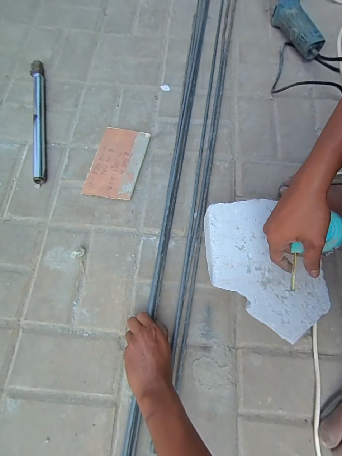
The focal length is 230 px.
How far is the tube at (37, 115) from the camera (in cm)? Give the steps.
Edge pixels: (37, 60), (41, 184)
True size: about 32.9 cm
Size in pixels = sqrt((41 - 37)^2 + (184 - 60)^2) = 124 px
Depth = focal length * true size / size in pixels = 230 * 32.9 / 124 = 61.0 cm
